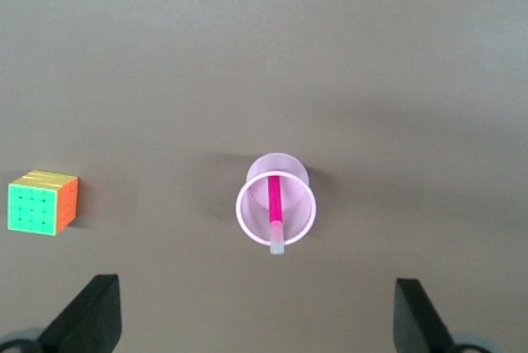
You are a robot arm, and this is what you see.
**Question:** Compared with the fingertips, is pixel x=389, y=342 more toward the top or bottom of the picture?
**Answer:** Bottom.

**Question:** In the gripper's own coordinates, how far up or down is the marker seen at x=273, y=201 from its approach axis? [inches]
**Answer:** Down 2.2 in.

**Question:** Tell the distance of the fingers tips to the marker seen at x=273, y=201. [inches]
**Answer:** Approx. 15.4 in.

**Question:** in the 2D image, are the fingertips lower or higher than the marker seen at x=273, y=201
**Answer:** Lower.

